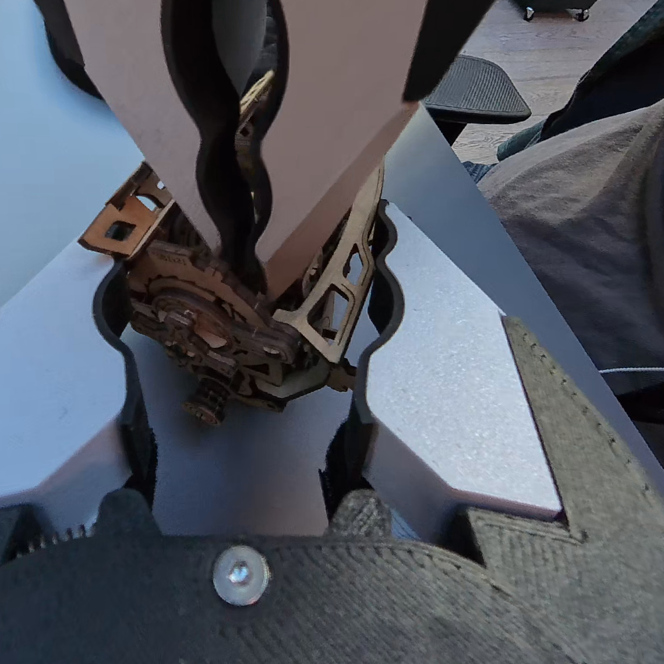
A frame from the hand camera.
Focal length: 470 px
farther from camera (the surface at column 569, row 49 vs the surface at column 234, row 73) = the surface at column 569, row 49
the surface at column 427, row 536 range from camera = 3 in
Euclidean distance the surface at column 94, row 449 to the surface at column 569, row 49 = 92 in
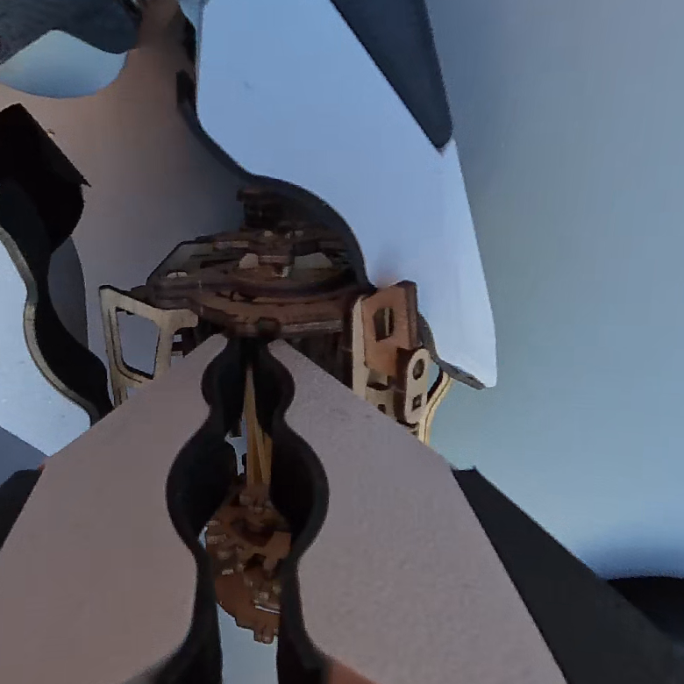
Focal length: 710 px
farther from camera (the surface at column 252, row 288 vs the surface at column 513, row 190) = the surface at column 513, row 190
the surface at column 583, row 9 range from camera = 7 in
Euclidean distance the surface at column 513, row 190 to the surface at column 252, row 288 = 3 in
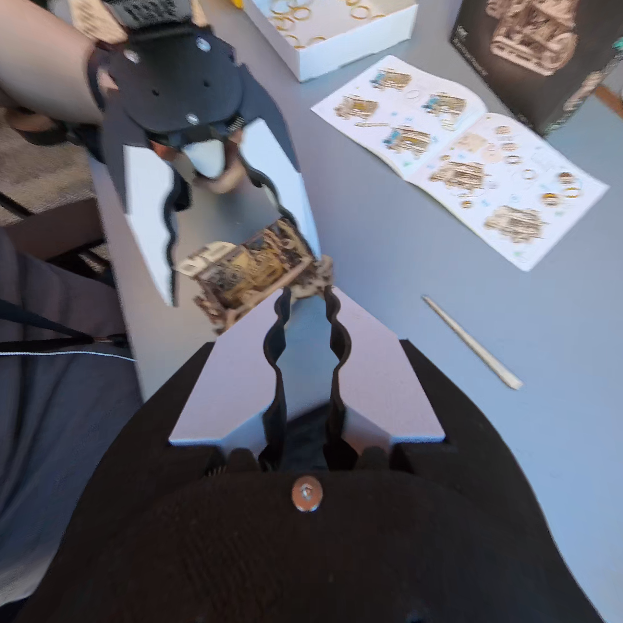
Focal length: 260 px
farther from camera (the surface at column 518, row 454 vs the surface at column 45, row 155) = the surface at column 45, row 155
the surface at column 574, row 136 range from camera = 12 in
Euclidean distance the surface at column 617, row 603 to the surface at column 240, row 140 = 16 in
